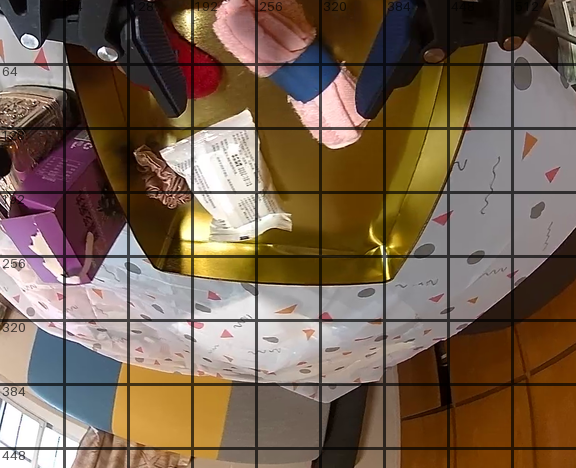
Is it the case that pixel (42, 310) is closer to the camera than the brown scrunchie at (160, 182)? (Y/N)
N
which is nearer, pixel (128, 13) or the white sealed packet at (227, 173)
pixel (128, 13)
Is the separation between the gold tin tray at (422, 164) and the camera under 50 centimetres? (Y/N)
Y
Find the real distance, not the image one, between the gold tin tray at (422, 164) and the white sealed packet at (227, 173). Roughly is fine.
17 centimetres
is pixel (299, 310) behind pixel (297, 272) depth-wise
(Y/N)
Y
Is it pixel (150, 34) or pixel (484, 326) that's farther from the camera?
pixel (484, 326)
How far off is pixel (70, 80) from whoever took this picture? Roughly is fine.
19 centimetres
